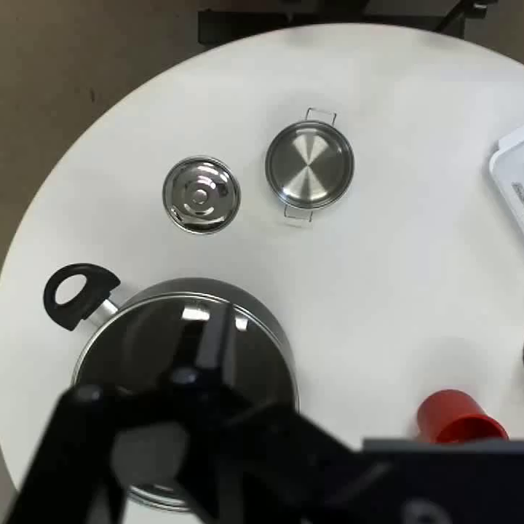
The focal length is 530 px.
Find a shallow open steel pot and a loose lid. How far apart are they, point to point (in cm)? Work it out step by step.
Shallow open steel pot: pixel (310, 167), depth ~ 62.8 cm
Loose lid: pixel (201, 195), depth ~ 65.2 cm
Gap across the image ~ 13.5 cm
Depth gap = 65.2 - 62.8 = 2.4 cm
Distance = sqrt(gap across the image**2 + depth gap**2) = sqrt(13.5**2 + 2.4**2) = 13.7 cm
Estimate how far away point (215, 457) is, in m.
0.10
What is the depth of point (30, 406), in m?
0.71
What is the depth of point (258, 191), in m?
0.66
